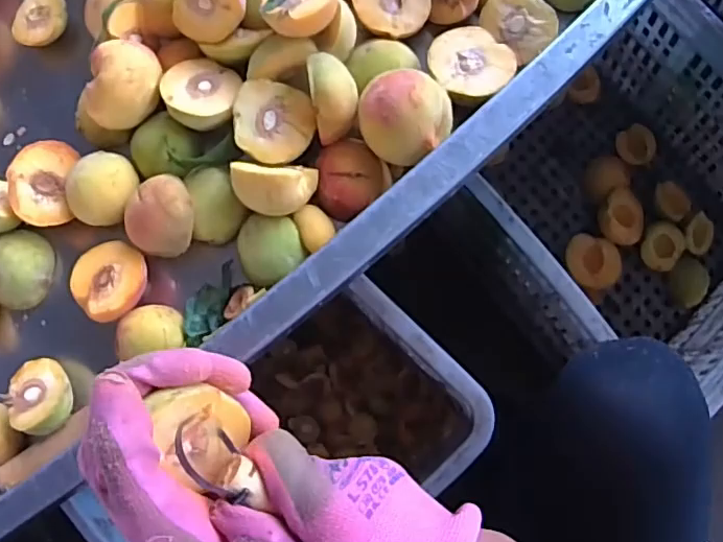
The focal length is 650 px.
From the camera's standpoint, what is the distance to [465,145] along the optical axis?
1.322 ft

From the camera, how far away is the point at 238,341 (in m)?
0.389

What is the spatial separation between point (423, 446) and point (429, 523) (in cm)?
40.1

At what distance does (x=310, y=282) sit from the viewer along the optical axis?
1.300ft

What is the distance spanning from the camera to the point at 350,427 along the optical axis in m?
0.704

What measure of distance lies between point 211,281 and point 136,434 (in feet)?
0.624

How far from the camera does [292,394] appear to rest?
0.735m

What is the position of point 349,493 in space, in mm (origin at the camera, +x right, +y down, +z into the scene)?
(-2, 104, 290)

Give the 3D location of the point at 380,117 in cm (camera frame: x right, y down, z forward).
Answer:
(1.4, -9.8, 40.8)

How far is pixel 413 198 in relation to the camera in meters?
0.399

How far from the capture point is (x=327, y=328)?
759 mm

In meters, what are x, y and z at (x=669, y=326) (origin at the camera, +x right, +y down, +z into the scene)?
(0.416, 0.083, 0.792)

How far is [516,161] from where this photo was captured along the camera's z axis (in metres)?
0.848

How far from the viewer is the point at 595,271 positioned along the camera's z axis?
2.527 ft
